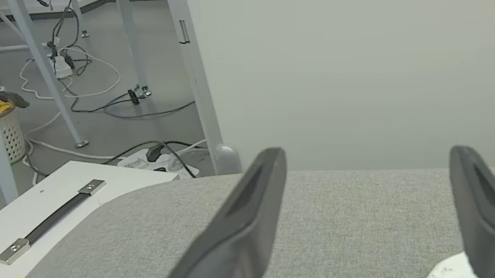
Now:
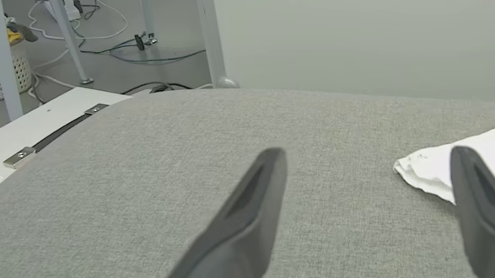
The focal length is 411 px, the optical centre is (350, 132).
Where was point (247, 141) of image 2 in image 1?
hidden
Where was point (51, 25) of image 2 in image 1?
[42, 86]
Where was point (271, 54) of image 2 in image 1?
[267, 118]
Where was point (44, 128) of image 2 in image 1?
[38, 214]
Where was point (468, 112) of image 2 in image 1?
hidden
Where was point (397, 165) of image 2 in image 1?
out of view
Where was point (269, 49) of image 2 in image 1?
[265, 113]
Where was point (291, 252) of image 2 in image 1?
out of view
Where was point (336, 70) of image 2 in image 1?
[337, 128]
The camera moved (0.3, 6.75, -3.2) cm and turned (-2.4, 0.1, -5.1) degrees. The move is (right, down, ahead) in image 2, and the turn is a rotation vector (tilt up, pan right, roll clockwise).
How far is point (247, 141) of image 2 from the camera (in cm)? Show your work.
Same point in image 1: hidden, so can't triangulate
Depth by eye ≈ 34.4 cm
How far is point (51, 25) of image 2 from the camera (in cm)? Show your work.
Same point in image 1: (42, 86)
Lens distortion: too large to triangulate
Depth by eye ≈ 166.1 cm
